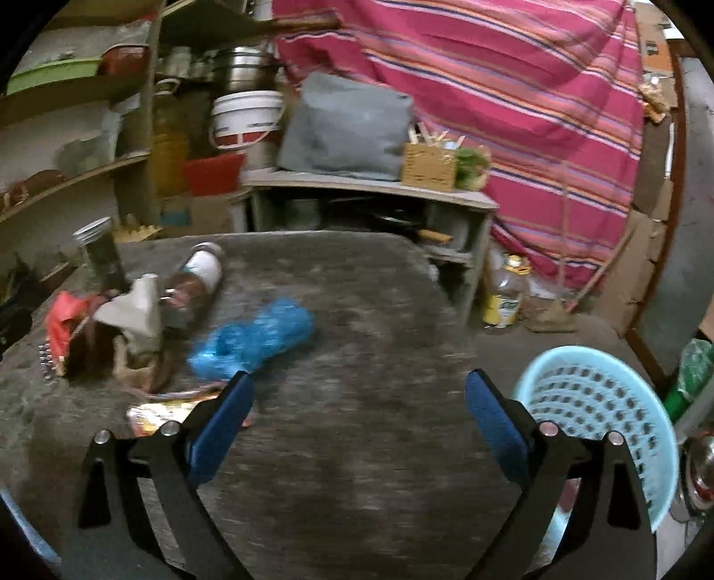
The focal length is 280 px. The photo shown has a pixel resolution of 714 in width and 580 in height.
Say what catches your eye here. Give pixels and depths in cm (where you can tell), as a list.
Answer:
- striped cloth [513, 89]: 77.2 cm
- blue bag [255, 339]: 20.4 cm
- low shelf [371, 188]: 73.6 cm
- light blue basket [598, 411]

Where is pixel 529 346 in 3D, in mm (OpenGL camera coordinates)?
(727, -228, -985)

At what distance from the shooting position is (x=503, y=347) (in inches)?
38.71

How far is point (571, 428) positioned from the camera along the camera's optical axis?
10.54 inches

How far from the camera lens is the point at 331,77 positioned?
716 mm

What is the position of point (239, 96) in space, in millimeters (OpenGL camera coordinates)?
(-437, 727, -756)

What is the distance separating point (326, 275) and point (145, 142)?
83.2cm

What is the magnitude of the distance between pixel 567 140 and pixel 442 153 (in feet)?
2.608

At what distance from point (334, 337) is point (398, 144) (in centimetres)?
69.3

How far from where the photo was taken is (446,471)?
14.8cm

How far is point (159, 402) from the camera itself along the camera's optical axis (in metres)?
0.159

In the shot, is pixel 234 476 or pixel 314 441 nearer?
pixel 234 476

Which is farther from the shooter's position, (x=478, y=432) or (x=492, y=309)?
(x=492, y=309)

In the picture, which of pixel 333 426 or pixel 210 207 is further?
pixel 210 207

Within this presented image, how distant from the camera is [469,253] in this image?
819 mm

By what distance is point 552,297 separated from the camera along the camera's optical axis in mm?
1185

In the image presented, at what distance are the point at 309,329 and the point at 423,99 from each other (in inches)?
42.03

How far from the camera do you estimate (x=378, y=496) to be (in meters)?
0.138
